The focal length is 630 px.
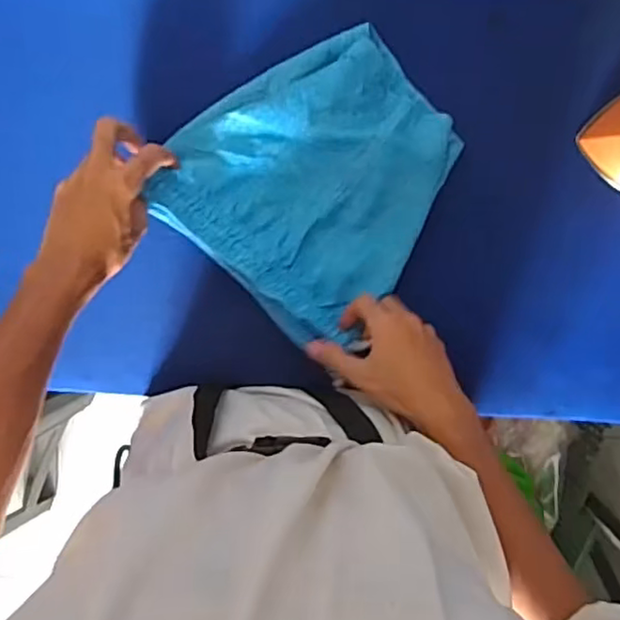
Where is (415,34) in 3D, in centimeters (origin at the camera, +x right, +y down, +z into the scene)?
(10.6, -26.4, 62.1)

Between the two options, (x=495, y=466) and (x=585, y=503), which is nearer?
(x=495, y=466)

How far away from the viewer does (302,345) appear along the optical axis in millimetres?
568

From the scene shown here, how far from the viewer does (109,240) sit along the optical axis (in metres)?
0.536

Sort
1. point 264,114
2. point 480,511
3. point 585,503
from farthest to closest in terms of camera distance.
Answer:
point 585,503 → point 264,114 → point 480,511

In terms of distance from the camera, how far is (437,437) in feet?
1.586

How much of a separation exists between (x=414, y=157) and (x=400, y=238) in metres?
0.074

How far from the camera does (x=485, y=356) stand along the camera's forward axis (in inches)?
26.06

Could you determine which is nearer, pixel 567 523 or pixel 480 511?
pixel 480 511

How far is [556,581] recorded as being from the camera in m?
0.442

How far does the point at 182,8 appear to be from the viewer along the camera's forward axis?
61.4cm

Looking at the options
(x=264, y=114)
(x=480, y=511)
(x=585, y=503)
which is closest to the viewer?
(x=480, y=511)

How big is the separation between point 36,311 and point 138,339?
0.143 metres

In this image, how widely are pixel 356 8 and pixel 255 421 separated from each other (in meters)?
0.400

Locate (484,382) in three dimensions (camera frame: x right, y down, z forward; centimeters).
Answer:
(19.0, 7.9, 66.0)

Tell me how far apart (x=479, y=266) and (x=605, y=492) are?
41.89 inches

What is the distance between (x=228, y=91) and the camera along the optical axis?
616mm

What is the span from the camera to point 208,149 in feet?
1.958

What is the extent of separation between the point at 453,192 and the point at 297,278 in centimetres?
19.9

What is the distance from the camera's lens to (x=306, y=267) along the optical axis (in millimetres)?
598

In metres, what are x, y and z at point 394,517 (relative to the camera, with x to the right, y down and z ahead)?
(0.046, 0.112, 0.330)

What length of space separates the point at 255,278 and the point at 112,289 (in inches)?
5.59
